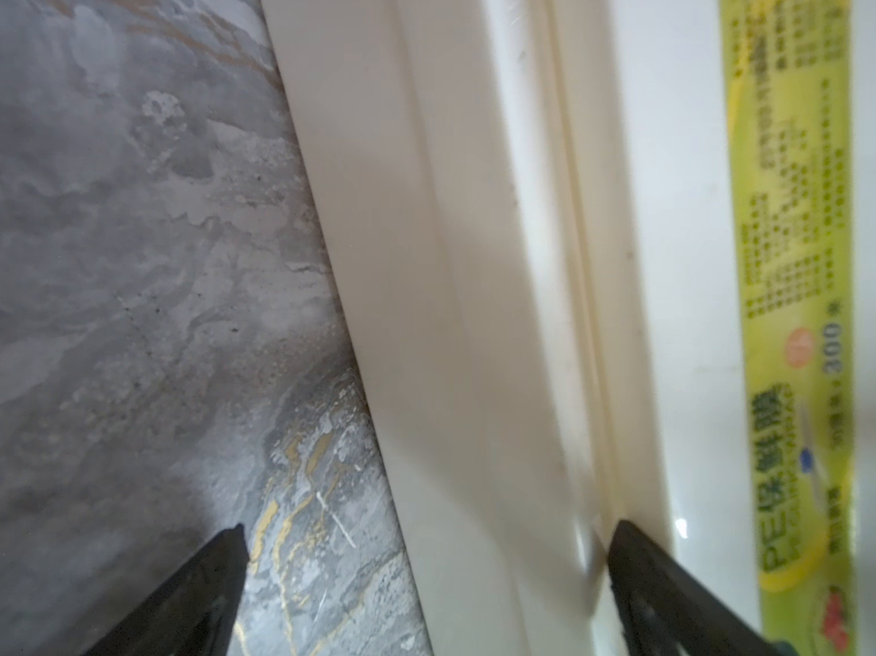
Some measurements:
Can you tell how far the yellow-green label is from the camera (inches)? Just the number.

2.6

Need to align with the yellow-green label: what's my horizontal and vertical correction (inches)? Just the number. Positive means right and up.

+2.4, +4.1

